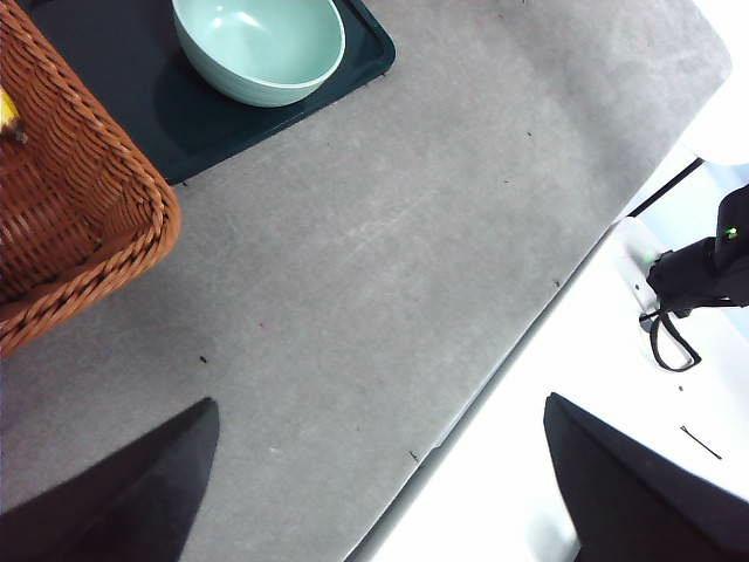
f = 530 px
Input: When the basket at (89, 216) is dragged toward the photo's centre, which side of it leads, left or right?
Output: Right
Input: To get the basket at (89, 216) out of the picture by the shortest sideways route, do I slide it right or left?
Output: Left
